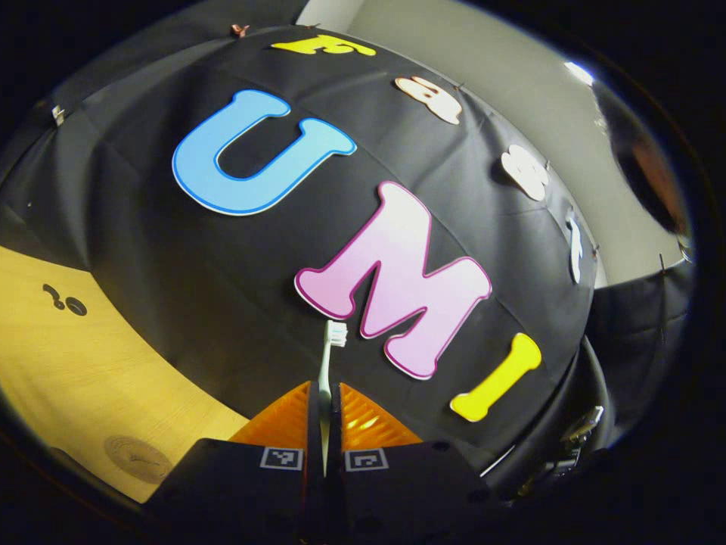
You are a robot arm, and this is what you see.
The distance from the camera to point column 398, row 281 is 44 cm.
The distance from the camera to point column 401, row 238 is 45 cm.
The distance from the camera to point column 284, row 266 is 39 cm.
The distance from the camera to point column 260, row 152 is 38 cm.
